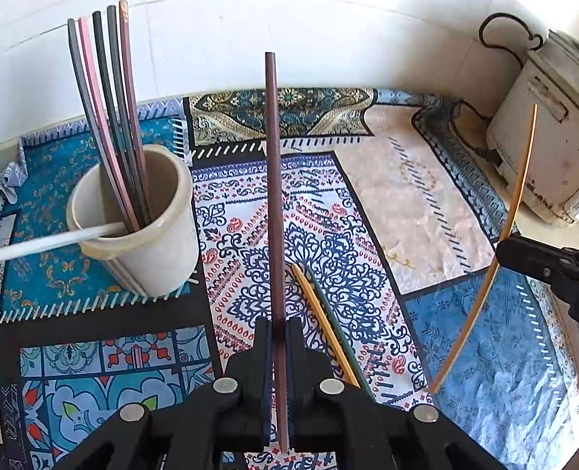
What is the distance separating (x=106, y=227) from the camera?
0.563ft

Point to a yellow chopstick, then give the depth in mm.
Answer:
(324,323), 241 mm

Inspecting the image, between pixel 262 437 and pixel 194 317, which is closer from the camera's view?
pixel 262 437

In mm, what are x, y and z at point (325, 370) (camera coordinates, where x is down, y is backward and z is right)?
(41, -86, 11)

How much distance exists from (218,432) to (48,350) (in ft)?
0.789

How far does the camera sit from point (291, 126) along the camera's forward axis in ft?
1.261

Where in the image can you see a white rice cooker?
(570, 141)

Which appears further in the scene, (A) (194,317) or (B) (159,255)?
(A) (194,317)

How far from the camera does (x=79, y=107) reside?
28.6 centimetres

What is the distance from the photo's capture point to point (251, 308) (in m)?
0.245

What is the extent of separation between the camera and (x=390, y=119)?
1.400 feet

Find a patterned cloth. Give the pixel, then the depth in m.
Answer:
[422, 210], 0.336 m

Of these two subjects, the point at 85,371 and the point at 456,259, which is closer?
the point at 85,371

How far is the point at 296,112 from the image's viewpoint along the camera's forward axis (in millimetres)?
385

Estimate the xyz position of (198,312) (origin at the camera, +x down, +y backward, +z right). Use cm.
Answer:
(6.4, -23.7, -7.6)

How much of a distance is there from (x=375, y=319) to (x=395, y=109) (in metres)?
0.315

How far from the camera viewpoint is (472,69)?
37.2cm

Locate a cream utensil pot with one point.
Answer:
(142, 225)

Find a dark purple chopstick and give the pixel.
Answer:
(273, 190)

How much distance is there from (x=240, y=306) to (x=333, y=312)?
0.263 feet

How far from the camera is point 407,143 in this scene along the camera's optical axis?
405mm

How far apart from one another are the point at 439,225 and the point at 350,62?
0.774 feet
